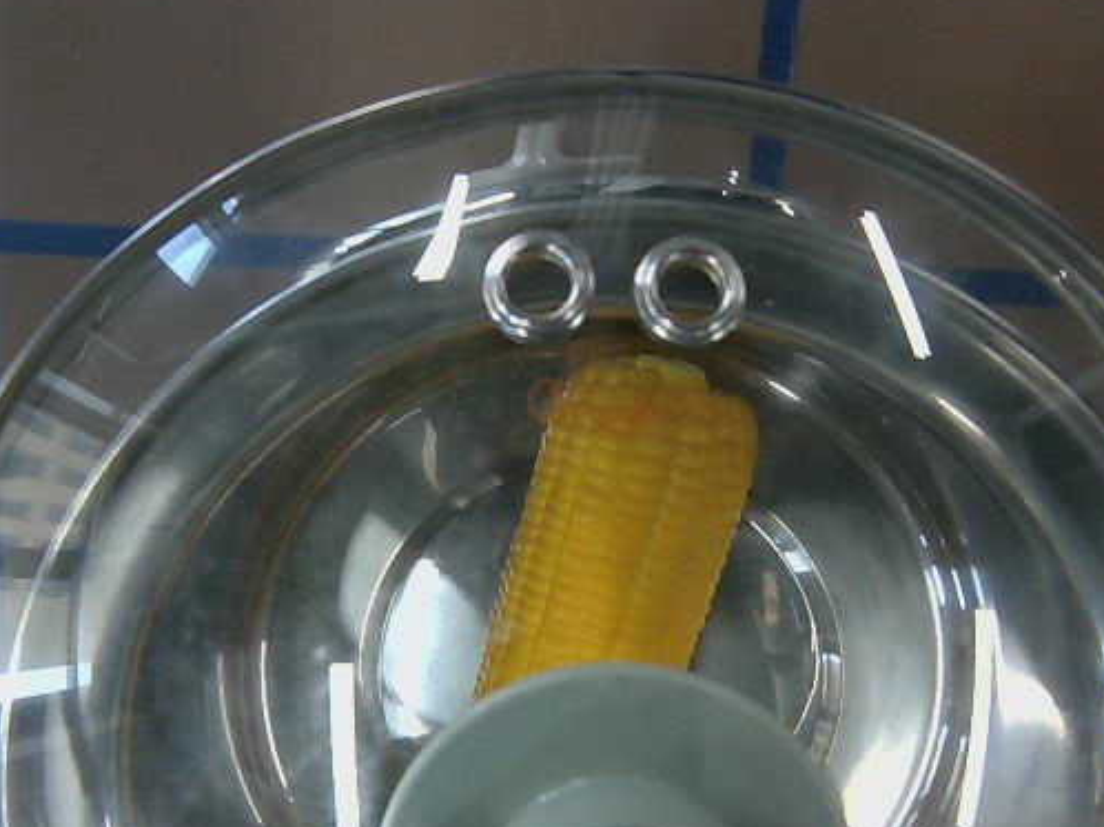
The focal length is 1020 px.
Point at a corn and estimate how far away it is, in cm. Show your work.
Location: (639, 488)
Endpoints: (523, 513), (721, 571)
Size in pixels = sqrt((721 - 523)**2 + (571 - 513)**2) = 206 px
Actual size ~ 4.8 cm
Distance from the camera = focal length * actual size / size in pixels = 1020 * 4.8 / 206 = 23.8 cm
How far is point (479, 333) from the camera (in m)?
0.21
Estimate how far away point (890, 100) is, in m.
0.30
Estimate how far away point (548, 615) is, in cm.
23.5
